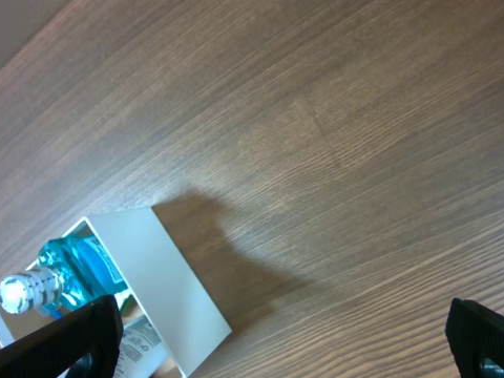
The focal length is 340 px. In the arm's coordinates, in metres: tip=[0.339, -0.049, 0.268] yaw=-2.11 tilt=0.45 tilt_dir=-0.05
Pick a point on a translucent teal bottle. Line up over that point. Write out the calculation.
Translucent teal bottle: at (76, 276)
Going straight down, the gripper lands at: (352, 212)
Offset right in the image ≈ -0.236 m
Offset up in the image ≈ -0.052 m
Image right, in the arm's axes = (cos(yaw), sin(yaw)) = (cos(-2.11), sin(-2.11)) = (-0.513, -0.858)
Image up, in the arm's axes = (-sin(yaw), cos(yaw)) = (0.858, -0.513)
Move = offset right × image right + offset up × image up = -0.236 × (-0.513, -0.858) + (-0.052) × (0.858, -0.513) = (0.076, 0.229) m
Goal = tip + move = (0.339, -0.049) + (0.076, 0.229) = (0.415, 0.180) m
Length of the move = √(0.076² + 0.229²) = 0.241 m
Lined up already (within 0.02 m)? 0.241 ≥ 0.02, so no
